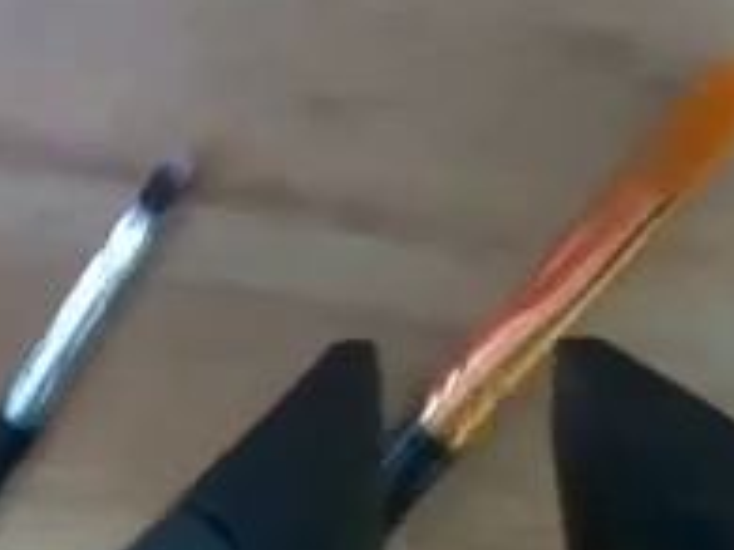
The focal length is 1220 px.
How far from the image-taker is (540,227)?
0.14m

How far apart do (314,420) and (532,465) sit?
2.80 inches

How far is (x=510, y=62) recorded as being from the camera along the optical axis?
14.1cm

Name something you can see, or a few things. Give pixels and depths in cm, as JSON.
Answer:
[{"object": "orange-bristled brush", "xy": [592, 250], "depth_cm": 14.4}]

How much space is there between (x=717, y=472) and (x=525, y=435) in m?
0.07

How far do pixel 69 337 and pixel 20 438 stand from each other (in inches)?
0.62

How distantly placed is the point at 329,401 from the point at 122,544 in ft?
0.27

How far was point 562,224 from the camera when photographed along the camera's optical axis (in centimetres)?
14.5

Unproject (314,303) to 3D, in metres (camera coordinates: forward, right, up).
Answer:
(0.152, -0.006, -0.003)

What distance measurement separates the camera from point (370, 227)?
0.487 feet

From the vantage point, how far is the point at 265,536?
7.0 cm

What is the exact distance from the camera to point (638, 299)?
146 millimetres

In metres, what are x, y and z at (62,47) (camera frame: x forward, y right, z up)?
(0.149, -0.037, 0.028)

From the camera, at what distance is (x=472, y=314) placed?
0.489ft

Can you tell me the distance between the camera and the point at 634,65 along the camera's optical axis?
13.9cm
